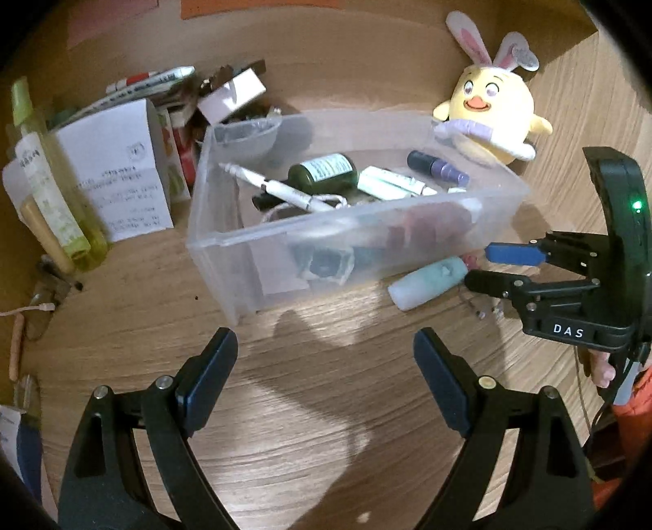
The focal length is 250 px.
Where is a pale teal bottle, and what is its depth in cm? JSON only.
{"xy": [428, 279], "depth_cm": 17.0}
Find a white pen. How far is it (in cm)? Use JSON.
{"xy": [281, 192], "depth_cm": 18.3}
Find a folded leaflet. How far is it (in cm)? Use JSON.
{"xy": [122, 171], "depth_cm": 15.6}
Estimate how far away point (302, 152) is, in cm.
24.5
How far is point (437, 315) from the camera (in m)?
0.17
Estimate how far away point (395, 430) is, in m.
0.12
